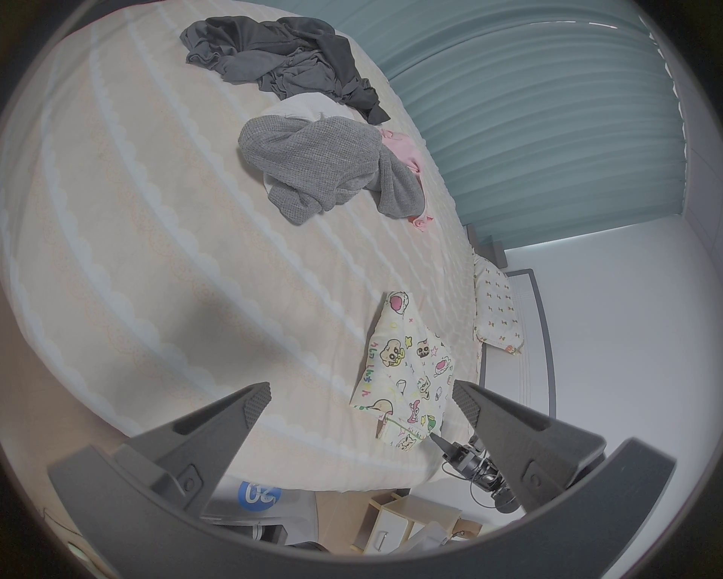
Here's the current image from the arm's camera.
Question: Camera-to-point at [403, 154] range? Use cm. A rough figure will do.
Answer: Somewhere near 39 cm.

Question: I need to know which of the point at [328, 373] and the point at [203, 307] is farther from the camera.
Answer: The point at [328, 373] is deeper.

Question: Of the two, the point at [415, 242] and the point at [387, 249], which one is farther back?
Answer: The point at [415, 242] is deeper.

Question: Work out how far the point at [400, 445] is from the camera's viewpoint. Use cm. A rough figure will do.
Answer: 30 cm, roughly.

